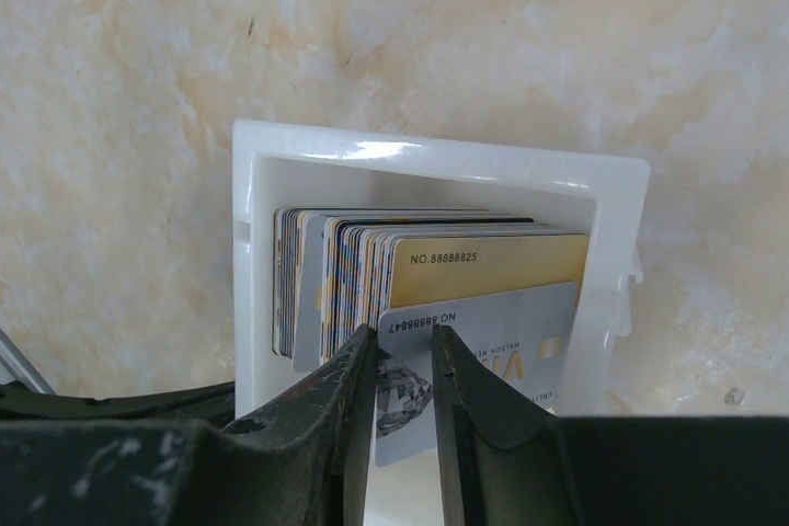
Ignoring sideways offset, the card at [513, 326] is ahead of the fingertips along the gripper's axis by 0.3 inches.
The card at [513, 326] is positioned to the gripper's right.
